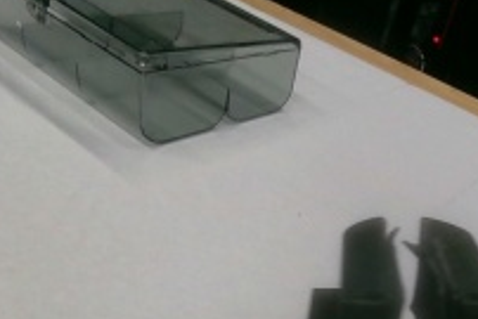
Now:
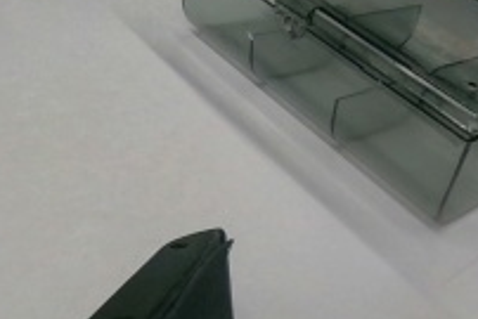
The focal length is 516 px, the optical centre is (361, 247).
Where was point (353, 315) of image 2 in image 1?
out of view
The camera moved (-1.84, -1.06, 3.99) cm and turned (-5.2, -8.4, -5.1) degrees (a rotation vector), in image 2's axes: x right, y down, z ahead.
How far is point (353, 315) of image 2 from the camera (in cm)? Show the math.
Match in image 1: out of view, so can't triangulate
Depth: about 16.7 cm
